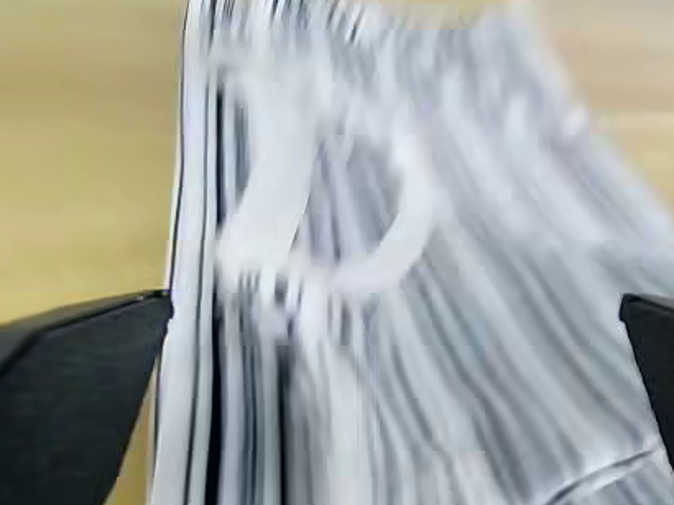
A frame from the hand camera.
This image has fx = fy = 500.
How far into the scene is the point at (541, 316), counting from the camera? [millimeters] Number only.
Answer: 190
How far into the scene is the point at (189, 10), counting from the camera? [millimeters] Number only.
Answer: 284
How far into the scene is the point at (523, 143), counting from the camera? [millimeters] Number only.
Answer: 281
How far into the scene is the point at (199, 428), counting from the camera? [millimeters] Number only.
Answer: 139
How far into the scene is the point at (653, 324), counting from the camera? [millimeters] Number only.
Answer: 82
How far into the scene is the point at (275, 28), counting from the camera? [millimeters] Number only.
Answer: 293
